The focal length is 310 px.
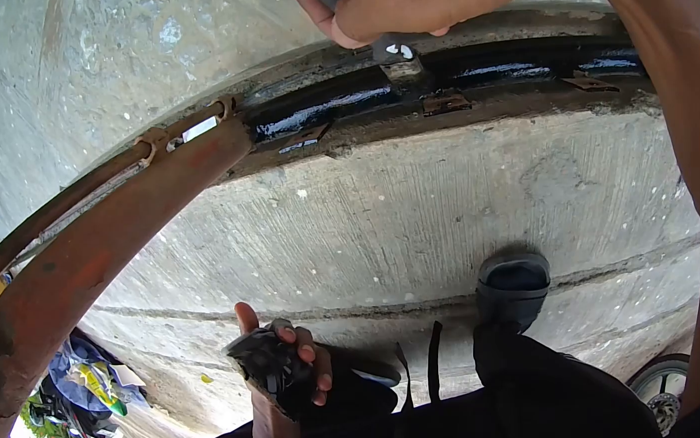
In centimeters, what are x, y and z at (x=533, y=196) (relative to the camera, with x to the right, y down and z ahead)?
(21.9, -2.7, 32.0)

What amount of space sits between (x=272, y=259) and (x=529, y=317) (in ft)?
1.335

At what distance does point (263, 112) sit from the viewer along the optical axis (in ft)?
0.902

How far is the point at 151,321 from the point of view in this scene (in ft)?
2.487

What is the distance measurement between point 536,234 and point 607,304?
1.080 ft

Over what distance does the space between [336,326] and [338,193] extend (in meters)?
0.319

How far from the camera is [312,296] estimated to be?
511 mm

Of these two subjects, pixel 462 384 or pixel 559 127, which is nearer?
pixel 559 127

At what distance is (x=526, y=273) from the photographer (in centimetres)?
37.5

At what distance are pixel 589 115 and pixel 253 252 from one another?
486mm

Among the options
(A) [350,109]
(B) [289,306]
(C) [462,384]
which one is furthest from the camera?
(C) [462,384]

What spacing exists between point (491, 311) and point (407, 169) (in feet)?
0.792

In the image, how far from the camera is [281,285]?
0.501 meters

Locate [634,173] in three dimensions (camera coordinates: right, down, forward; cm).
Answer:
(37.3, -6.0, 27.2)

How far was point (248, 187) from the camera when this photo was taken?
375mm

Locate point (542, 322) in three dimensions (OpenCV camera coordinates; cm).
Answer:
(38.2, 21.0, 50.2)

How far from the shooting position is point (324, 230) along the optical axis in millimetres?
406

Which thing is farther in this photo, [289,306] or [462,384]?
[462,384]

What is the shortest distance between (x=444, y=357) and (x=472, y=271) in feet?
1.019

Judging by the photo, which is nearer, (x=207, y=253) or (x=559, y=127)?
(x=559, y=127)

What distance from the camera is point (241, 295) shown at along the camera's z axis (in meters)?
0.541

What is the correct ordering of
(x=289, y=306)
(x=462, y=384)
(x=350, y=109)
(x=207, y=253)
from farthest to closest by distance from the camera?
(x=462, y=384) → (x=289, y=306) → (x=207, y=253) → (x=350, y=109)

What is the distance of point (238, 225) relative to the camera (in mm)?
423
